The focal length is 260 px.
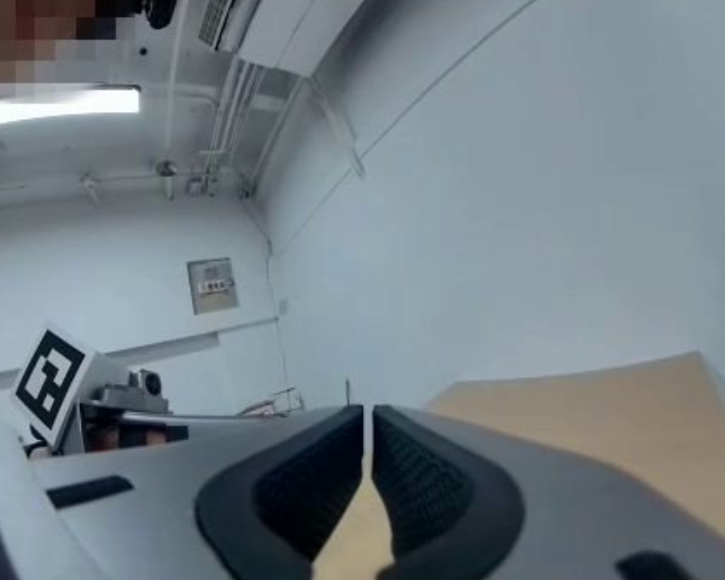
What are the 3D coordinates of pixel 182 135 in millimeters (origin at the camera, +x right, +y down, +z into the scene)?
(-1662, -1412, 1910)

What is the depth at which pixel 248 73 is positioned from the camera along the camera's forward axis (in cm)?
146.9

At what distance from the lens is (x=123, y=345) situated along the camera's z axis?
6.016 feet

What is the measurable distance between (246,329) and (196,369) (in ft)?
2.07

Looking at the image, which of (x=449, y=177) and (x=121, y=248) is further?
(x=121, y=248)

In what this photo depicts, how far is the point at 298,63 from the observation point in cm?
130.3

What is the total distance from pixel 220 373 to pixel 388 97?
2.66 metres

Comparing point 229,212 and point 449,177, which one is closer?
point 449,177

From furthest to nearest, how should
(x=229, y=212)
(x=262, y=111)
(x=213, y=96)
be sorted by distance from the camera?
(x=229, y=212), (x=262, y=111), (x=213, y=96)

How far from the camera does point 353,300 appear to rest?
5.704 ft

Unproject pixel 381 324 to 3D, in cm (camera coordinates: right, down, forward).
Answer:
(11.5, 21.0, 156.6)

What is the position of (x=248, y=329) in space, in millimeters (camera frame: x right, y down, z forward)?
(-1175, 414, 2553)

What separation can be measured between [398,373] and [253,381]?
5.514 ft

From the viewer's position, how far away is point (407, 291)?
136.4 centimetres

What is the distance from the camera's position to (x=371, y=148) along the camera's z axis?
54.45 inches

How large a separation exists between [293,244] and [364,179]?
109.0 centimetres

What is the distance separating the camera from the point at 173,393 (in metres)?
2.04

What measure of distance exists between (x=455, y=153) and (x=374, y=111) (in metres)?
0.67

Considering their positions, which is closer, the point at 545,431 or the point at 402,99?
the point at 545,431

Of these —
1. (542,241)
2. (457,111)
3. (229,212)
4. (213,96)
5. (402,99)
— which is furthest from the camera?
(229,212)

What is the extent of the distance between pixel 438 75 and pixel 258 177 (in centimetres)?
222.9

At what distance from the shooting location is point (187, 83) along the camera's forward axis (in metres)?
1.42

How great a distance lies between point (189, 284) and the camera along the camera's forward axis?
229.8cm
